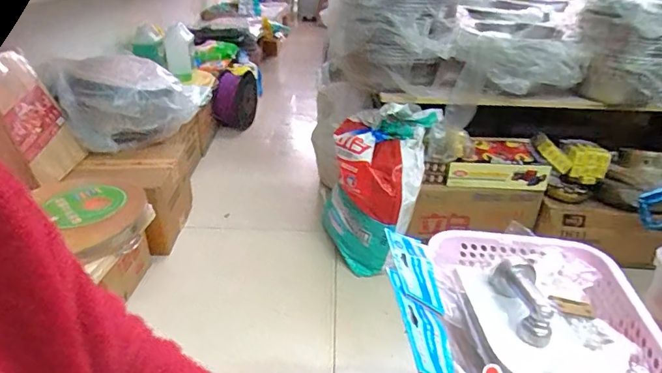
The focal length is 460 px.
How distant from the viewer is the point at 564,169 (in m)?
1.48

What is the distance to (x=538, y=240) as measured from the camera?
59.9cm

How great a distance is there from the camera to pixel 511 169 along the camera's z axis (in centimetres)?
138.2

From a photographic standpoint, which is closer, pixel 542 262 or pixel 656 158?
pixel 542 262

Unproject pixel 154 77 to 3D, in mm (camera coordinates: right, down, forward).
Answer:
(-594, -368, 1543)

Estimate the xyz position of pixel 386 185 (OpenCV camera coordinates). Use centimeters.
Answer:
(15.3, -0.3, 127.6)

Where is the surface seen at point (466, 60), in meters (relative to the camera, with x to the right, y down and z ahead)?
(0.387, -0.361, 1.313)

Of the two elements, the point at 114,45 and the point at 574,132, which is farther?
the point at 114,45

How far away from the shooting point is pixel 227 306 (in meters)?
1.37

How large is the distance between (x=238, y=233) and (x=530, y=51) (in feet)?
3.60

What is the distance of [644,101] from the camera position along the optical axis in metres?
1.37

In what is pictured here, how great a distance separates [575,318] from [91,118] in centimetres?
143.2

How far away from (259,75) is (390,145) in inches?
62.30

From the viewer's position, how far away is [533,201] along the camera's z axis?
4.705 ft

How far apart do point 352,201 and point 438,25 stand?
54.9cm

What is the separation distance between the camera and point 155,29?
2.05 metres

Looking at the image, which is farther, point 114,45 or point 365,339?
point 114,45

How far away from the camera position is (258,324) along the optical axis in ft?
4.23

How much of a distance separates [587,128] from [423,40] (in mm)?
829

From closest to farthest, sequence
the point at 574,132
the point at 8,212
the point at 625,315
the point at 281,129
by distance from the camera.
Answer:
the point at 8,212 < the point at 625,315 < the point at 574,132 < the point at 281,129

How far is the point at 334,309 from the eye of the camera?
1.32 meters

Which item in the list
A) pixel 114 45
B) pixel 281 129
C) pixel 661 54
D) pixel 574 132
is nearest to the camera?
pixel 661 54

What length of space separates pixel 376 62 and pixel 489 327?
38.69 inches
